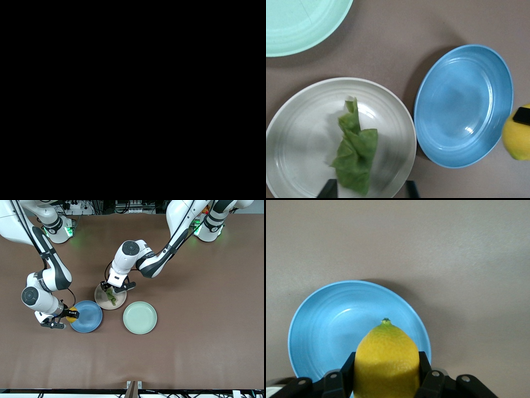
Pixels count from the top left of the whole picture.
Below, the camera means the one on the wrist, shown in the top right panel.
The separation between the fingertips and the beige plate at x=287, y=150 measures 12.9 centimeters.
